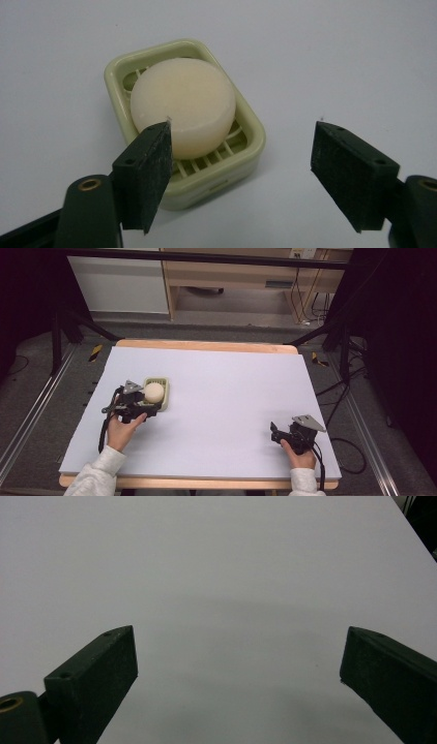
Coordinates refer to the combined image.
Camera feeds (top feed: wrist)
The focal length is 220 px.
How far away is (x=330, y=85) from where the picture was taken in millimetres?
218

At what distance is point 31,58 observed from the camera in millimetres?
212

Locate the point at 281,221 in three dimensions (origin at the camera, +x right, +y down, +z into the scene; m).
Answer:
(0.042, 0.065, 0.149)

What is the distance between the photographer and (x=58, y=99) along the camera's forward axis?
0.189 m

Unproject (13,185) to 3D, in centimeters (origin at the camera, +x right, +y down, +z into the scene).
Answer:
(-13.9, 4.1, 15.1)

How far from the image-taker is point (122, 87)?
6.78 inches

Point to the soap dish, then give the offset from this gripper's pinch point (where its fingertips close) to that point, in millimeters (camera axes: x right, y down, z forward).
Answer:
(217, 187), offset (-11, 34, 34)

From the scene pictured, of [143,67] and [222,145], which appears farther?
[143,67]

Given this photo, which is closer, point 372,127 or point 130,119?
point 130,119

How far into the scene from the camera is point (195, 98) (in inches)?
5.49

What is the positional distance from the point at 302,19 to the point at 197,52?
0.162 meters

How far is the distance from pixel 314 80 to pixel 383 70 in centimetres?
8.1

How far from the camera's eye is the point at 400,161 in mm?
178

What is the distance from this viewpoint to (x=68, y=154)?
0.165 metres

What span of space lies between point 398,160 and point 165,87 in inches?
7.48

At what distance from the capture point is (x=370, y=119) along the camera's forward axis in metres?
0.199

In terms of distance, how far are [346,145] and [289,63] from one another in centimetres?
16.9

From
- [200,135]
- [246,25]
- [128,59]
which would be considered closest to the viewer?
[200,135]
